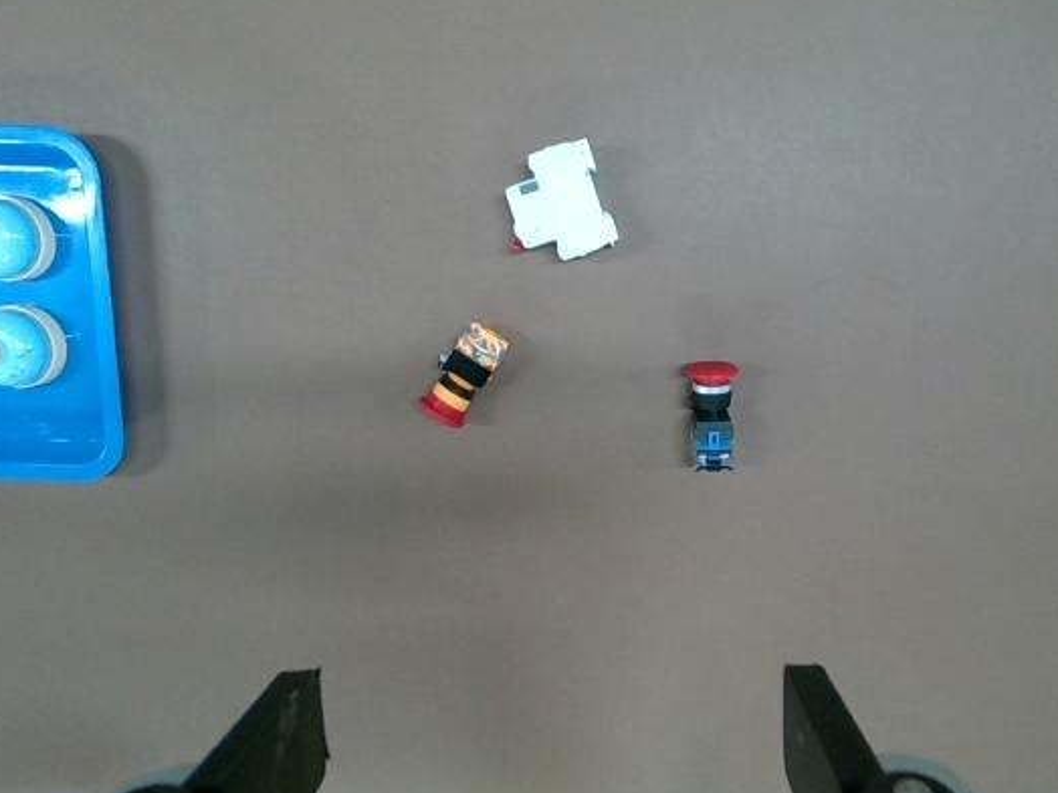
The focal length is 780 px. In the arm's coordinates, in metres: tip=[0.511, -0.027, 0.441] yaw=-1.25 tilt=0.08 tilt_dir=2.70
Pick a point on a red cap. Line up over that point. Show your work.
Red cap: at (705, 372)
Going straight down, the gripper lands at: (616, 373)
Gap right in the picture ≈ 0.067 m
Gap up in the picture ≈ 0.005 m
Picture right, in the arm's axes = (cos(yaw), sin(yaw)) = (cos(-1.25), sin(-1.25)) = (0.315, -0.949)
Picture up, in the arm's axes = (-sin(yaw), cos(yaw)) = (0.949, 0.315)
Move = gap right · picture right + gap up · picture up = 0.067 · (0.315, -0.949) + 0.005 · (0.949, 0.315) = (0.026, -0.062) m
New position = tip + move = (0.511, -0.027) + (0.026, -0.062) = (0.537, -0.089) m
Length of the move = √(0.026² + (-0.062)²) = 0.067 m
Lined up to begin with (within 0.02 m)? 0.067 ≥ 0.02, so no
